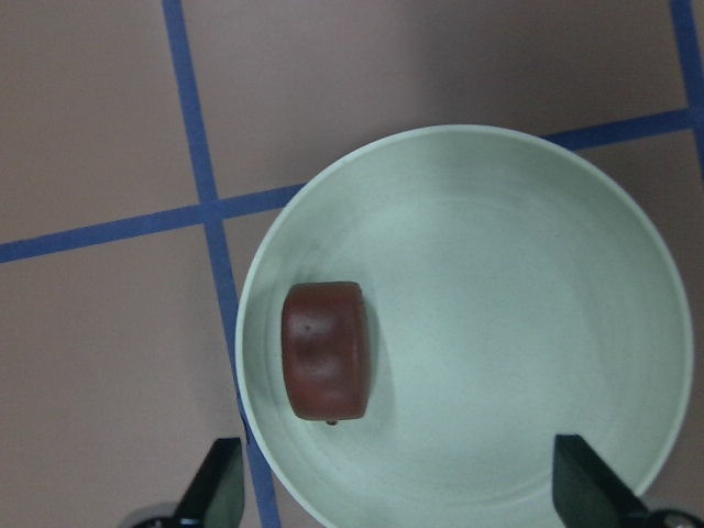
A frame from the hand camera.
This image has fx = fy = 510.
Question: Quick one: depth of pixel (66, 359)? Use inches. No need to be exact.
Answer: 10 in

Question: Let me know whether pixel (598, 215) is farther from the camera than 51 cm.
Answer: nope

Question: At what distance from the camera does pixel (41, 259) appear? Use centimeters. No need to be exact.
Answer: 26 cm

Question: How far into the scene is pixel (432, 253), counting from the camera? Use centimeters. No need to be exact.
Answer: 25 cm

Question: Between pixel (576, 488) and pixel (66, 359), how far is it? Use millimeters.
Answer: 245 mm

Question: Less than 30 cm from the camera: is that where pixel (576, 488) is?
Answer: yep

